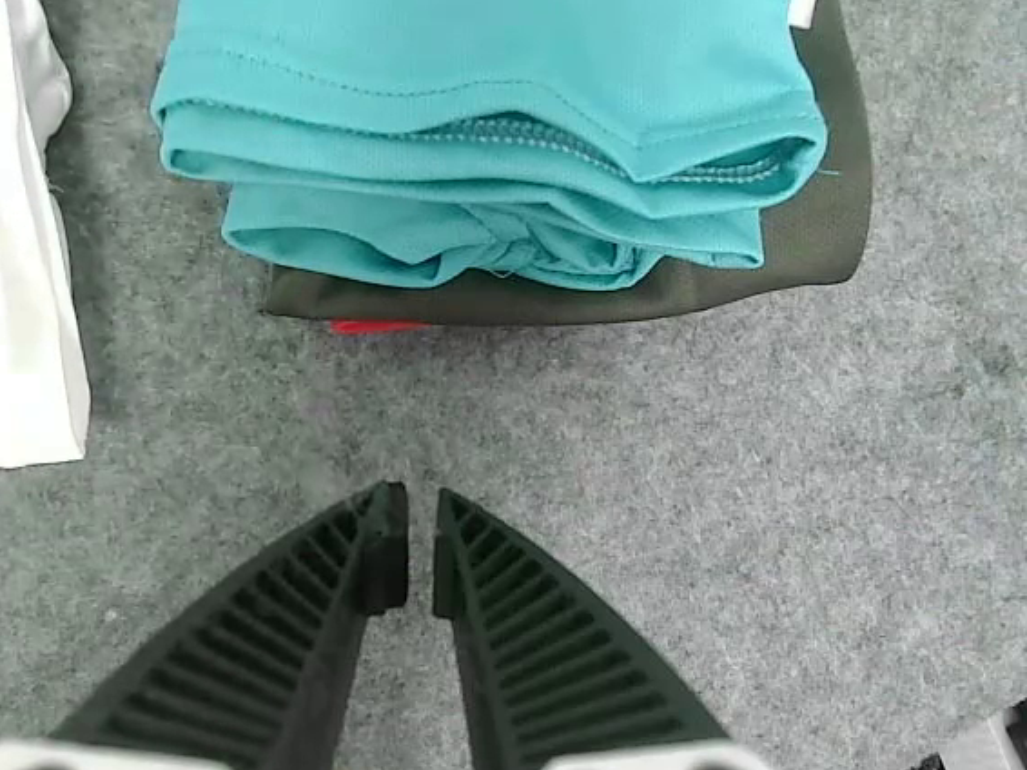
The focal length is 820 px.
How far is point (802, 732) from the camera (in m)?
0.247
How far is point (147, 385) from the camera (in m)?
0.217
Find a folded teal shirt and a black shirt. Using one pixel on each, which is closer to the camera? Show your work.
Folded teal shirt: at (483, 46), depth ≈ 18.0 cm
Black shirt: at (592, 302), depth ≈ 21.2 cm
Compare the depths: 18.0 < 21.2
Closer: folded teal shirt
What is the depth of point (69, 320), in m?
0.201
